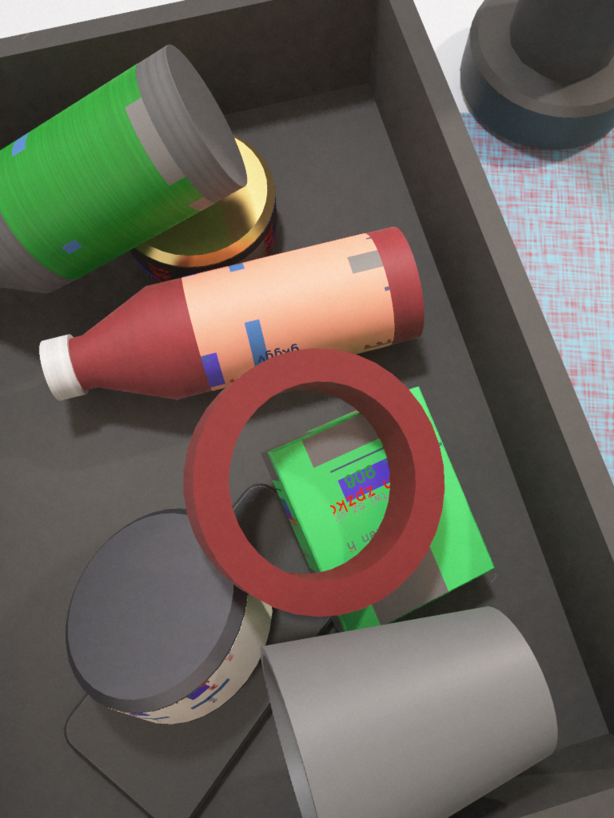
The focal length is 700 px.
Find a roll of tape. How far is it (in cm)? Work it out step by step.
Location: (405, 497)
Endpoints: (250, 593), (382, 367)
Size in the image = sqrt((382 - 250)^2 + (593 - 367)^2) = 262 px
True size: about 10.2 cm
Depth = focal length * true size / size in the image = 700 * 10.2 / 262 = 27.3 cm
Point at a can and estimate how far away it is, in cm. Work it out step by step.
Location: (161, 625)
Endpoints: (95, 554), (225, 702)
Size in the image = sqrt((225 - 95)^2 + (702 - 554)^2) = 197 px
True size: about 8.5 cm
Depth = focal length * true size / size in the image = 700 * 8.5 / 197 = 30.2 cm
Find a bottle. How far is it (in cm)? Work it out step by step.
Location: (245, 319)
Endpoints: (44, 372), (419, 278)
Size in the image = sqrt((419 - 44)^2 + (372 - 278)^2) = 387 px
True size: about 18.0 cm
Depth = focal length * true size / size in the image = 700 * 18.0 / 387 = 32.6 cm
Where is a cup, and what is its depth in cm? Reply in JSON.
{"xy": [408, 715], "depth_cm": 22.2}
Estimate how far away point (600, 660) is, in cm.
30.5
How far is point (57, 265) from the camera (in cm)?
31.7
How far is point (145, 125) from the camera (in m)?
0.28
